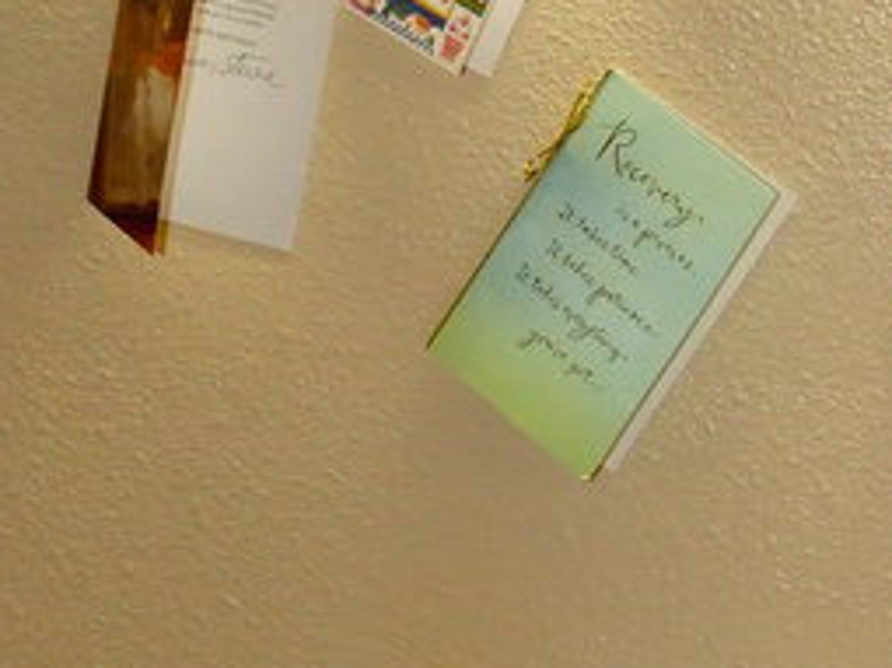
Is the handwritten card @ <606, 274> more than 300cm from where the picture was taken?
Nope

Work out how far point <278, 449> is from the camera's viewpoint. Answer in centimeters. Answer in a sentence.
Relative to the camera, point <278, 449> sits at a depth of 157cm.

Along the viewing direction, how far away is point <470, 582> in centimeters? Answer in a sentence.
Point <470, 582> has a depth from the camera of 157cm.

